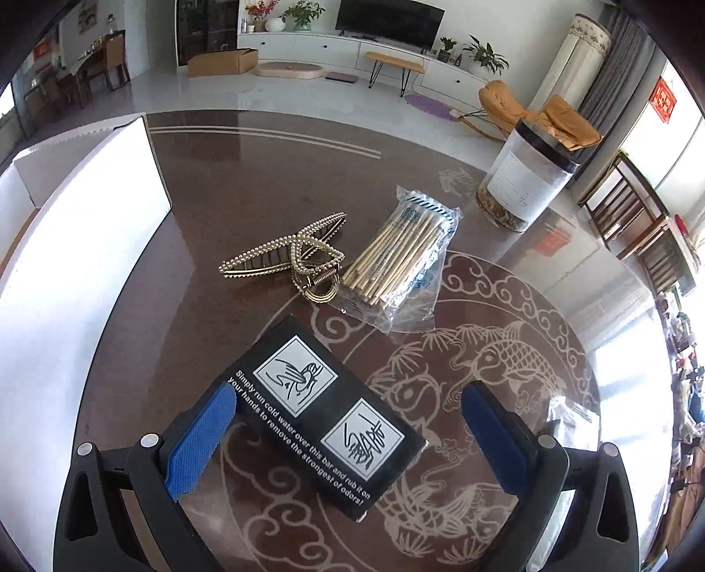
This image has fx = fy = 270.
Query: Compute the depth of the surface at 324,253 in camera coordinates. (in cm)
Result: around 19.5 centimetres
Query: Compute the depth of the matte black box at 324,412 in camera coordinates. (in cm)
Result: around 11.9 centimetres
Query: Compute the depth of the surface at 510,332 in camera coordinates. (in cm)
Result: around 20.0 centimetres
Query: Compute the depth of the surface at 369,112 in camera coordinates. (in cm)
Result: around 143.3 centimetres
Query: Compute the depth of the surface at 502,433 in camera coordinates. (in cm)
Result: around 7.0 centimetres
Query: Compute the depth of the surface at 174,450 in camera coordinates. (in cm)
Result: around 6.0 centimetres
